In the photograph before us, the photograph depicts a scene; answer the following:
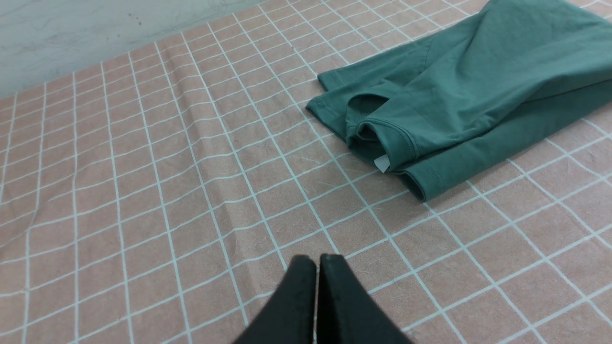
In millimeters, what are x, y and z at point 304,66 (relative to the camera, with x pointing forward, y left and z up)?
(612, 5, 158)

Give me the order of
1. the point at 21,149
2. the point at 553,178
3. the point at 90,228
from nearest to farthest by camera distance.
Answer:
the point at 553,178
the point at 90,228
the point at 21,149

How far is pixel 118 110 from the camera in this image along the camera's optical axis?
24.57 inches

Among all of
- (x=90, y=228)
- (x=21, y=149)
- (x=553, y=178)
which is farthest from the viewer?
(x=21, y=149)

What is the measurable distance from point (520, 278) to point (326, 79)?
0.34 meters

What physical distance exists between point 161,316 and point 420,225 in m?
0.24

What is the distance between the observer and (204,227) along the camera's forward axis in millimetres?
435

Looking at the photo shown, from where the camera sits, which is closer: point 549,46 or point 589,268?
point 589,268

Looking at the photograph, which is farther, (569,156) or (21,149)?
(21,149)

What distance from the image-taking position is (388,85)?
513 mm

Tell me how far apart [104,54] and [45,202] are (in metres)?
0.36

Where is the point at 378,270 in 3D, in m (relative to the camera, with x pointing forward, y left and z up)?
(0.366, -0.060, -0.079)

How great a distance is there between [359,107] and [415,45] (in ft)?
0.52

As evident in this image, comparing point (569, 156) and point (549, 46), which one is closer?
point (569, 156)

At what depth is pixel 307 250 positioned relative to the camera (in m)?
0.39

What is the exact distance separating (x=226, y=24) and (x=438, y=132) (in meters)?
0.48

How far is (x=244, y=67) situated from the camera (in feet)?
2.10

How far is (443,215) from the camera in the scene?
0.39 m

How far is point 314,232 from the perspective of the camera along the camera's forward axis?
40.6 cm

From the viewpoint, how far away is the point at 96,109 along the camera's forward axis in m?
0.64

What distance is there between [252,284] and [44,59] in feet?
1.99

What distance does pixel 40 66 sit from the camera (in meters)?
0.73

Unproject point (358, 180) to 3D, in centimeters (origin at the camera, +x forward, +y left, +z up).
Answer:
(44.0, -5.2, -0.3)
